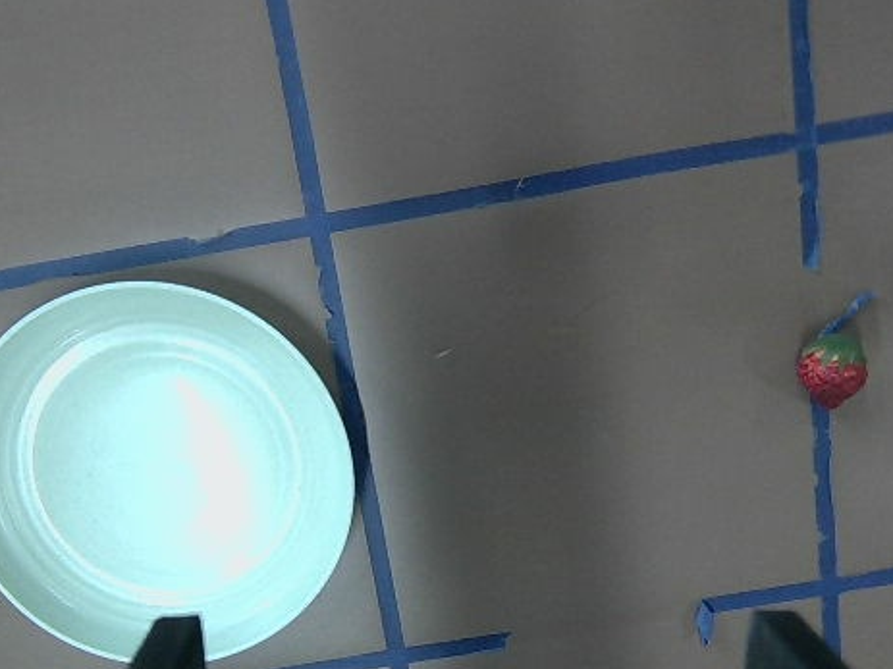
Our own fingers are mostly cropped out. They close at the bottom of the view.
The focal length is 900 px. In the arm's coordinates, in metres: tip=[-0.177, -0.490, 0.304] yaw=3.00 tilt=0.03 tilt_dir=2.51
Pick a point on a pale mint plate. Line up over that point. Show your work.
Pale mint plate: pixel (151, 452)
Spot straight below the gripper: (427, 361)
Error right in the picture ≈ -0.141 m
Error up in the picture ≈ -0.043 m
Picture right, in the arm's axes = (cos(yaw), sin(yaw)) = (cos(3.00), sin(3.00)) = (-0.990, 0.141)
Picture up, in the arm's axes = (-sin(yaw), cos(yaw)) = (-0.141, -0.990)
Move = error right * picture right + error up * picture up = -0.141 * (-0.990, 0.141) + (-0.043) * (-0.141, -0.990) = (0.146, 0.023) m
Goal = tip + move = (-0.177, -0.490) + (0.146, 0.023) = (-0.031, -0.467) m
Length of the move = sqrt(0.146^2 + 0.023^2) = 0.148 m
Lined up to begin with (within 0.02 m)? 0.148 >= 0.02, so no
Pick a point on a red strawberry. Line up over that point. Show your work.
Red strawberry: pixel (832, 373)
Spot straight below the gripper: (427, 361)
Error right in the picture ≈ 0.194 m
Error up in the picture ≈ -0.005 m
Picture right, in the arm's axes = (cos(yaw), sin(yaw)) = (cos(3.00), sin(3.00)) = (-0.990, 0.141)
Picture up, in the arm's axes = (-sin(yaw), cos(yaw)) = (-0.141, -0.990)
Move = error right * picture right + error up * picture up = 0.194 * (-0.990, 0.141) + (-0.005) * (-0.141, -0.990) = (-0.191, 0.032) m
Goal = tip + move = (-0.177, -0.490) + (-0.191, 0.032) = (-0.368, -0.458) m
Length of the move = sqrt((-0.191)^2 + 0.032^2) = 0.194 m
Lined up to begin with (within 0.02 m)? 0.194 >= 0.02, so no
